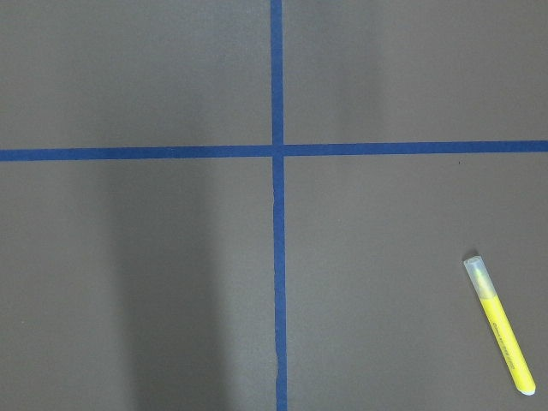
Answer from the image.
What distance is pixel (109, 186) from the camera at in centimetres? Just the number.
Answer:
35.1
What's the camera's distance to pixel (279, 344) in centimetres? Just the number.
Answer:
36.4
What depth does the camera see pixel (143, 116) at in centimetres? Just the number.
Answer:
34.6
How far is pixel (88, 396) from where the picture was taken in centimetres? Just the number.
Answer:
36.6
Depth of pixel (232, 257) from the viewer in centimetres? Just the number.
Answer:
35.7
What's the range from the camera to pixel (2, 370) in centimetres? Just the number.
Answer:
36.3
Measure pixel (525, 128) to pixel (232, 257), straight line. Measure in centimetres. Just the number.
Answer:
28.5
